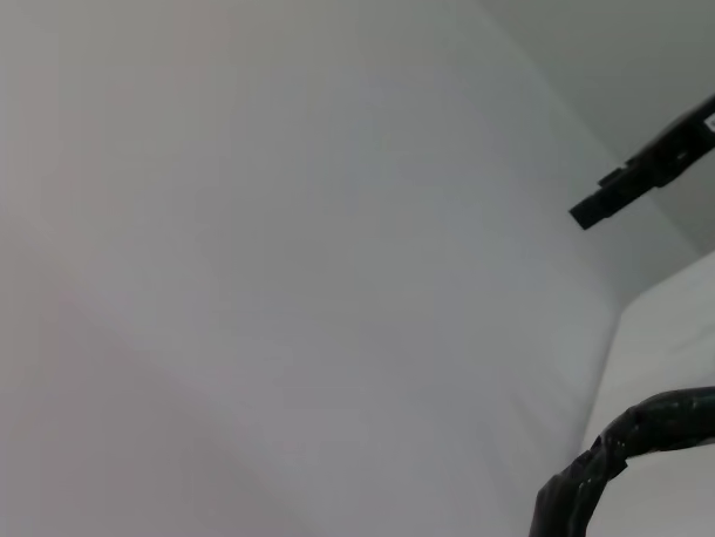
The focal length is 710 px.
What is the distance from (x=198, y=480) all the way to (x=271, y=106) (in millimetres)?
282

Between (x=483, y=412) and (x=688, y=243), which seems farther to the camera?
(x=688, y=243)

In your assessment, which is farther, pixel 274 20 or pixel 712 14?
pixel 712 14

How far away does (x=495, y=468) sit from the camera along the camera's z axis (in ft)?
1.76

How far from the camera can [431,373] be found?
0.53 metres

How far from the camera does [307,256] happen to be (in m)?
0.49

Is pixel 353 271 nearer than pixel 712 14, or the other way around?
pixel 353 271

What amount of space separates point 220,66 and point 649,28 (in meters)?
0.58

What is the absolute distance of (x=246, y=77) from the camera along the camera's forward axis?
1.711 ft

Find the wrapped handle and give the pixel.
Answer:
(640, 430)

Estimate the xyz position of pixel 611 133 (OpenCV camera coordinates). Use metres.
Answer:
(0.322, -0.172, 0.919)

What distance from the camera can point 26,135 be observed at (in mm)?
385

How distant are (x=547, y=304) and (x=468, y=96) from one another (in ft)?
0.76

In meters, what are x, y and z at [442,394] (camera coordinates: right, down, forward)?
(0.063, 0.093, 0.527)

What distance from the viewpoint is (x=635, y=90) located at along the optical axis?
889mm

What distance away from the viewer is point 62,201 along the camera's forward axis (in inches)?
15.08

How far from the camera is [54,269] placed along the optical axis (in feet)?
1.19

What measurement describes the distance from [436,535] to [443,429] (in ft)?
0.25
